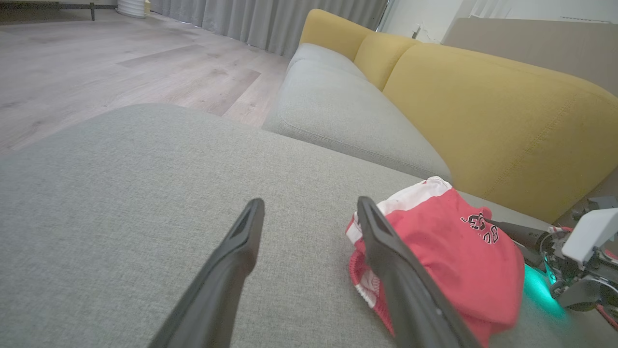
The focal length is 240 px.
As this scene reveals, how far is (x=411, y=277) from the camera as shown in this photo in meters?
0.067

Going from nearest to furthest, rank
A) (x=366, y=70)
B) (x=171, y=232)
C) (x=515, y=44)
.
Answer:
(x=171, y=232)
(x=515, y=44)
(x=366, y=70)

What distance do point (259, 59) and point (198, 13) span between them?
1307mm

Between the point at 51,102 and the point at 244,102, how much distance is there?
903mm

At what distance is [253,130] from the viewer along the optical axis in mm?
427

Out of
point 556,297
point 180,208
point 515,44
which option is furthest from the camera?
point 515,44

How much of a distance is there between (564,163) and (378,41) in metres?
1.769

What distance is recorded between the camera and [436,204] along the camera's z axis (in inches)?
11.88

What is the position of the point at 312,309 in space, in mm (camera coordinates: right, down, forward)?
(2, 97, 182)

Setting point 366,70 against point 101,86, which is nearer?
point 101,86

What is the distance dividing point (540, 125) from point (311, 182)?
614mm

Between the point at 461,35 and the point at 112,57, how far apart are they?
2181 millimetres

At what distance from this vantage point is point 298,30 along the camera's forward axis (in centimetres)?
326.4

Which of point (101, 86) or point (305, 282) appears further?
point (101, 86)

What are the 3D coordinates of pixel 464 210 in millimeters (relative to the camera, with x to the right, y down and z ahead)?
(220, 37, 331)

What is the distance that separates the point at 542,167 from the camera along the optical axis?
1.871ft

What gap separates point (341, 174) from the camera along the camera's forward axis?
0.364m

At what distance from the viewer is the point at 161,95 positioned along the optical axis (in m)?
1.214

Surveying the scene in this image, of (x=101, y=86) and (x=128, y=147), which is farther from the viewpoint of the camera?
(x=101, y=86)

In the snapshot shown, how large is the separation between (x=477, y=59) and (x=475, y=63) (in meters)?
0.034

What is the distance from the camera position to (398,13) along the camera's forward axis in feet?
8.638

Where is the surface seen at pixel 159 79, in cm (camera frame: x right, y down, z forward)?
(-88.9, -62.6, 136.9)

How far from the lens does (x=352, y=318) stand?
7.32 inches
